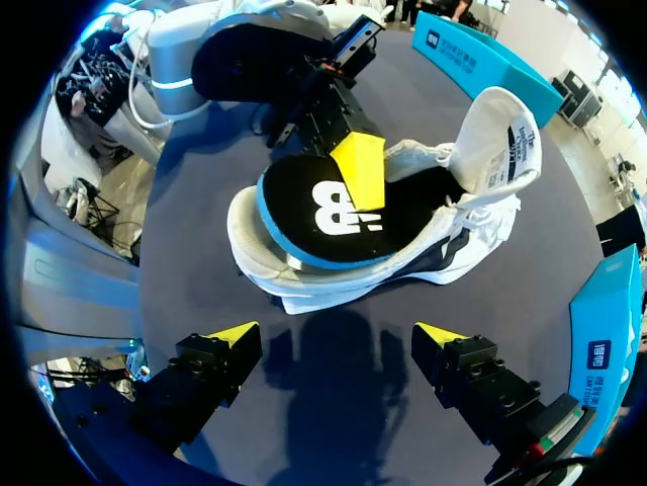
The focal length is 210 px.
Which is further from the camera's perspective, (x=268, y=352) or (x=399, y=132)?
(x=399, y=132)

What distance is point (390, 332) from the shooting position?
0.618 ft

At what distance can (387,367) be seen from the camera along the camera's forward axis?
178 millimetres

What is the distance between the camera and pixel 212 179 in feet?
0.786

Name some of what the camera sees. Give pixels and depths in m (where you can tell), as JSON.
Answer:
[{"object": "black insole", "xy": [325, 218], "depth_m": 0.100}, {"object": "shoe", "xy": [446, 238]}]

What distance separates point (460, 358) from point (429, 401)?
0.546 ft

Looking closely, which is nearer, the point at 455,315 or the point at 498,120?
the point at 498,120

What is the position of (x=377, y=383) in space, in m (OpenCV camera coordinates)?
(0.039, 0.129, 0.173)

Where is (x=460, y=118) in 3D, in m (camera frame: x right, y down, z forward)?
(0.219, -0.231, 0.281)

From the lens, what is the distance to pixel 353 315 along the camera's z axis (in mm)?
193

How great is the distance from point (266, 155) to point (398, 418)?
13.62 inches

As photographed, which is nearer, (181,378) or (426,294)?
(181,378)

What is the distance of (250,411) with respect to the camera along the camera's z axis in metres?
0.161

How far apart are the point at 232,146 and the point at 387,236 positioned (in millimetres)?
274

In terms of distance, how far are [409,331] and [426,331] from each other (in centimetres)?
10.5

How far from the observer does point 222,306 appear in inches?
7.64

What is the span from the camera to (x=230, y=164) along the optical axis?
9.68 inches

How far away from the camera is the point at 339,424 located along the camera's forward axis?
0.524ft
